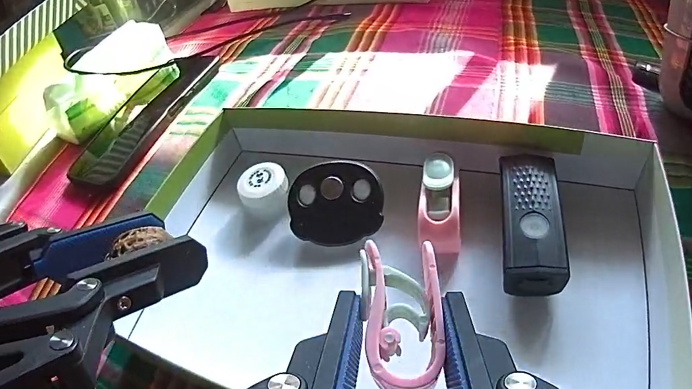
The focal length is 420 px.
**To pan the camera from the white round cap at (x=262, y=184) toward the black remote, which way should it not turn, left or right?**
left

**Which way should a wrist camera swing, right or left, to re-center its view from the pink clip to the white round cap at (x=262, y=184)?**
left

**Suppose something hits the black remote on the side next to the black disc. Does the black remote move left or right in the image?**
right

**A person stands opposite the camera, facing it. Is 'reach right from the black disc' the right advice for getting the pink clip?**
no

